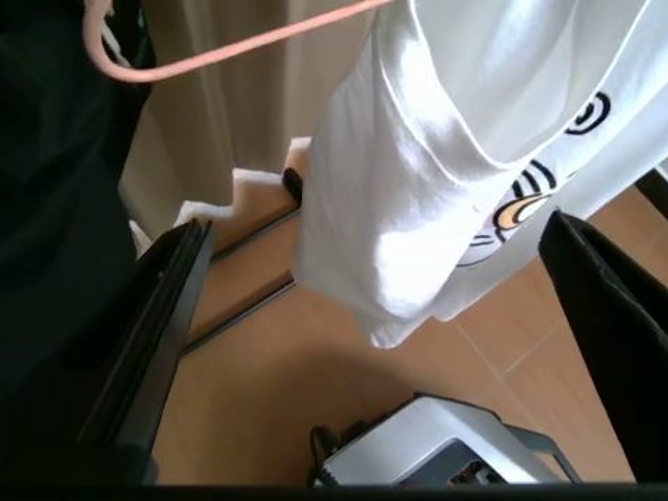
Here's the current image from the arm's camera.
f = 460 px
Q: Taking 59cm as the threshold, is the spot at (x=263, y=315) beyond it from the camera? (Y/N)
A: Y
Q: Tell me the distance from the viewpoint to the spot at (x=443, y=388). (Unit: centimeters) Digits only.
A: 111.9
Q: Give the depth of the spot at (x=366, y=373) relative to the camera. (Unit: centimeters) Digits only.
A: 110.9
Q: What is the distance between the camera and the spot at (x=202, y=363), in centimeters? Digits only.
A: 107.9
